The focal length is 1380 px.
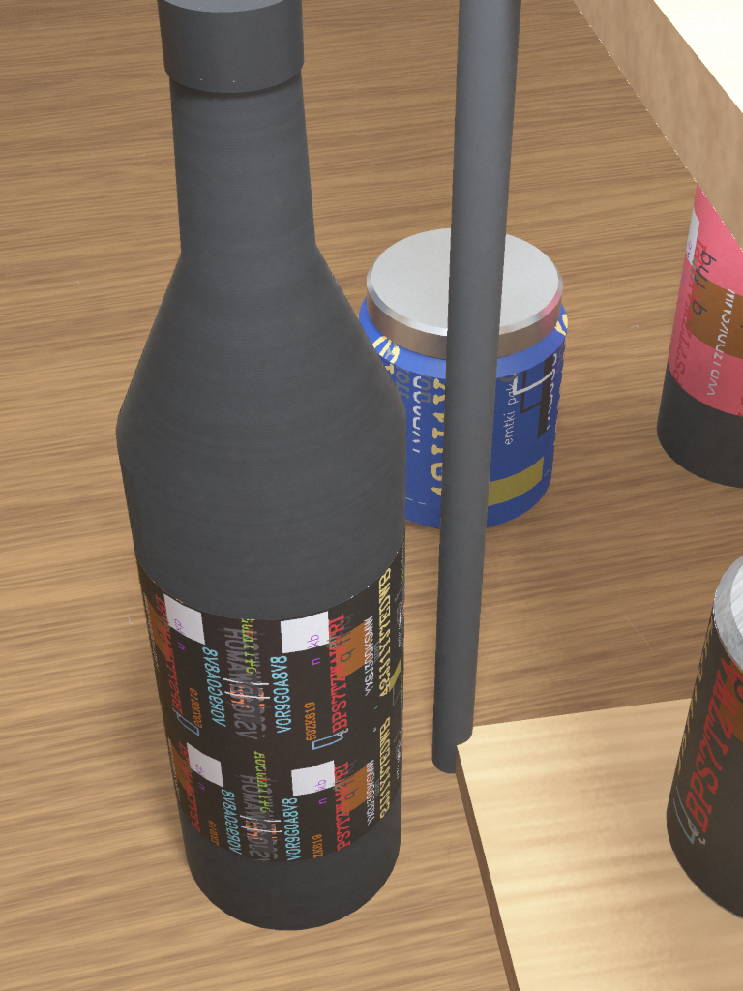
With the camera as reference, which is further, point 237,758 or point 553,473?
point 553,473

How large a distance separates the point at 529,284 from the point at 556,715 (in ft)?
0.562

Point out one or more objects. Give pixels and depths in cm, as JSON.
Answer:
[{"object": "bottle", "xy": [266, 500], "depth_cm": 33.1}]

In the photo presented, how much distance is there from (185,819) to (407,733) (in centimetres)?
10.4

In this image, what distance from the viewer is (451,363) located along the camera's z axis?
0.384 meters

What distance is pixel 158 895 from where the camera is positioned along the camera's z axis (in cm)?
46.6

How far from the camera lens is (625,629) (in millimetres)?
556

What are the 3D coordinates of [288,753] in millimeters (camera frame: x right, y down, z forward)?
(-24, 74, 394)

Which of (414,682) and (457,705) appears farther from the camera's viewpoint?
(414,682)

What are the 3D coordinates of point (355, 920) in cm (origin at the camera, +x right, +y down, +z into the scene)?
(-0.5, 14.2, 45.9)

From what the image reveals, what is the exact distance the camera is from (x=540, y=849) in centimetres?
46.0

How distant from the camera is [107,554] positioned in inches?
23.25

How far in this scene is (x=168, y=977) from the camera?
44.4cm

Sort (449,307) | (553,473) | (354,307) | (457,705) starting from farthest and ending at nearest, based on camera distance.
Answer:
(354,307) > (553,473) > (457,705) > (449,307)

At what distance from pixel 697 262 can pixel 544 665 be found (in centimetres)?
17.9

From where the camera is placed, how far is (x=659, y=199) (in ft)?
2.661

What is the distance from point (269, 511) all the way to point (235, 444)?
18mm

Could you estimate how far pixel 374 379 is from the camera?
344 millimetres
